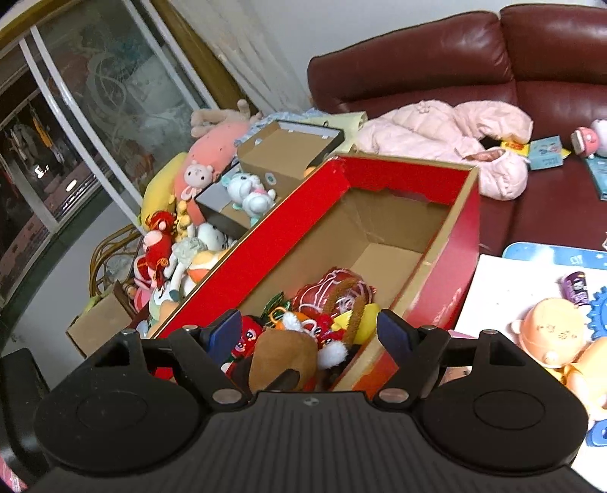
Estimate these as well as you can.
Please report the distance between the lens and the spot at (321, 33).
About 1146 mm from the camera.

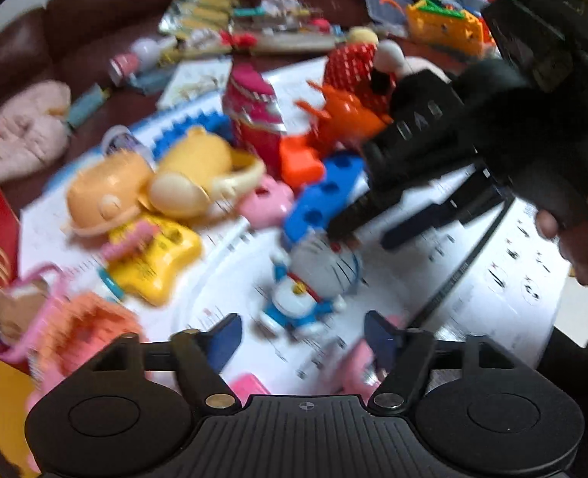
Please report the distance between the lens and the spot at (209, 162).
About 233 mm from the camera.

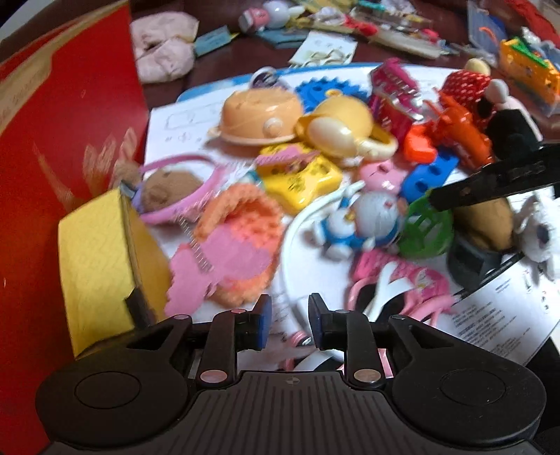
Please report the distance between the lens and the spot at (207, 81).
About 497 mm from the camera.

